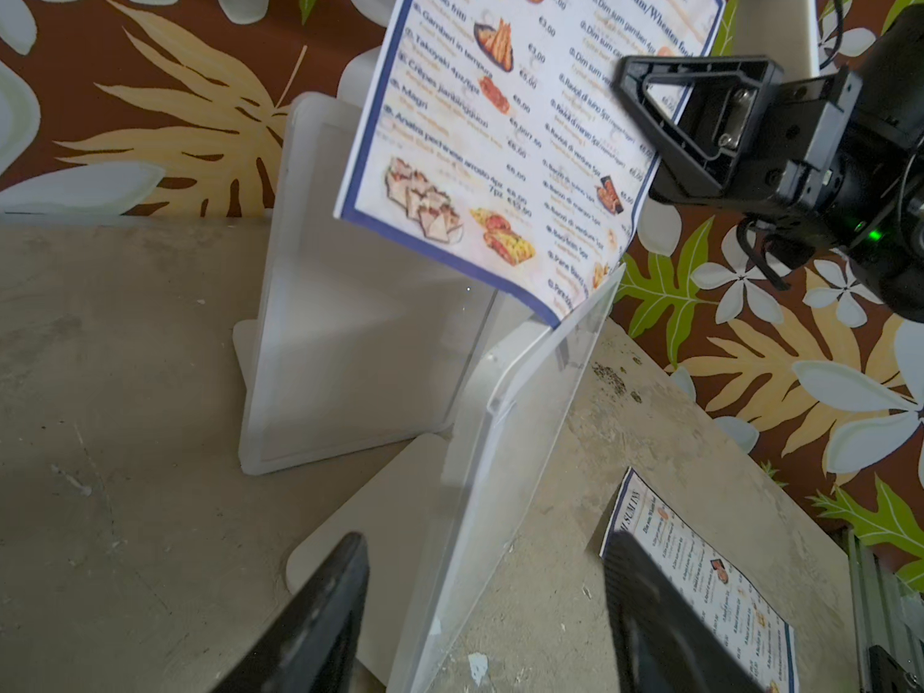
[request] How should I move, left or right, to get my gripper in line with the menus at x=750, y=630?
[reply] Right!
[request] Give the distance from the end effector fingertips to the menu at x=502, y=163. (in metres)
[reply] I'd put it at 0.13 metres.
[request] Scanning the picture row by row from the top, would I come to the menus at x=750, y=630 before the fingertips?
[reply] No.
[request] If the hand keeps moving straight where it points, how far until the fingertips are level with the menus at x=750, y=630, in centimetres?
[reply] It's 16 centimetres.
